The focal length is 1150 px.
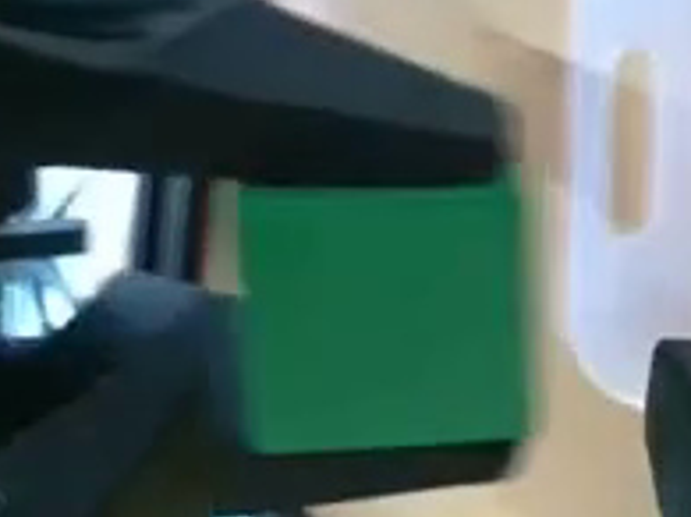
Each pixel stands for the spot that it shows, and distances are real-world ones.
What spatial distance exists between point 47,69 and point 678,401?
7.2 cm

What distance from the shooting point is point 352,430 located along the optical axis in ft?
0.417

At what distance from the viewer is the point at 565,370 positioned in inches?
18.28

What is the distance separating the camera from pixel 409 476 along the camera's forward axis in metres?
0.132

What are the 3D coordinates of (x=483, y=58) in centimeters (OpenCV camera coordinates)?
(5.9, -8.6, 48.8)

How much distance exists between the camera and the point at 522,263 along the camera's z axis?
0.120 metres

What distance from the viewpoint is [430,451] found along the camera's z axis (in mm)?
129

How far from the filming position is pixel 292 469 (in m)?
0.137

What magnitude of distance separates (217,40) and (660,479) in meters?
0.067

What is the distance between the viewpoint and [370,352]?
12.5cm

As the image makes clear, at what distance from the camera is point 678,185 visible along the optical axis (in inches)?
13.73

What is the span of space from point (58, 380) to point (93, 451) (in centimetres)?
8.5

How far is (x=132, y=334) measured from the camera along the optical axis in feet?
0.556

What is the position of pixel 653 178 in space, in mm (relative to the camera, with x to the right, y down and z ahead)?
(92, -24, 344)

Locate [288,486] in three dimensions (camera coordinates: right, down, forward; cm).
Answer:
(-0.7, 2.7, 13.6)
